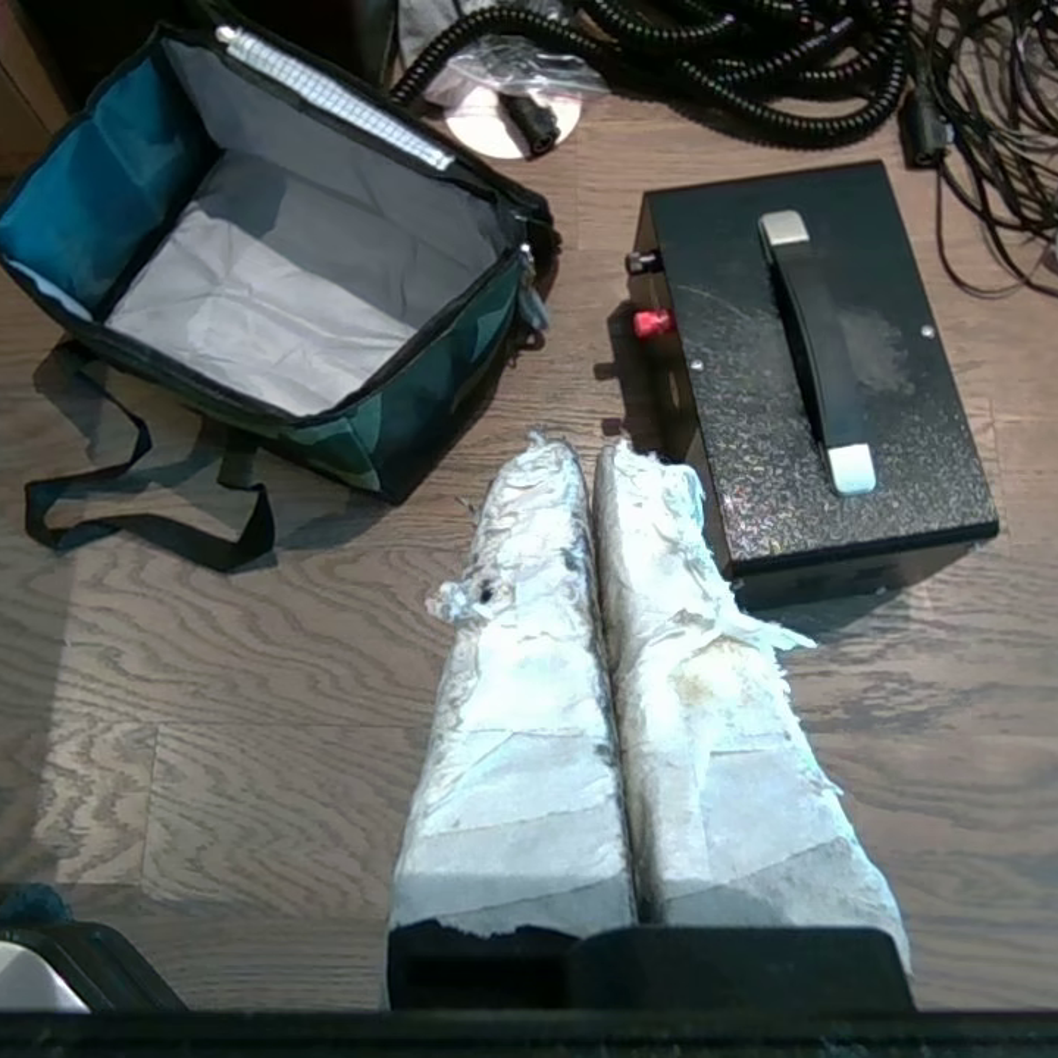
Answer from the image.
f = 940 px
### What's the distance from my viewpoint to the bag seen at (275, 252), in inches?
29.9 in.

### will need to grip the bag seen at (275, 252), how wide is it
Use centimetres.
32.0 cm.

